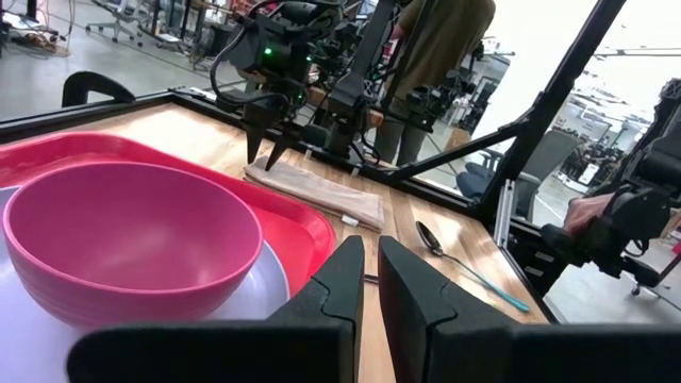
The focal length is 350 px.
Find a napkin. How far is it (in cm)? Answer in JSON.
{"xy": [320, 189], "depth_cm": 59.1}
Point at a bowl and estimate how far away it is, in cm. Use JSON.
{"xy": [129, 239], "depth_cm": 28.5}
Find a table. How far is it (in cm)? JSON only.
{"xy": [400, 221], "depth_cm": 62.9}
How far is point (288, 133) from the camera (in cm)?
54.7
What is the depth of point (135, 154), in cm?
45.9
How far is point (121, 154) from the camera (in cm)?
45.6
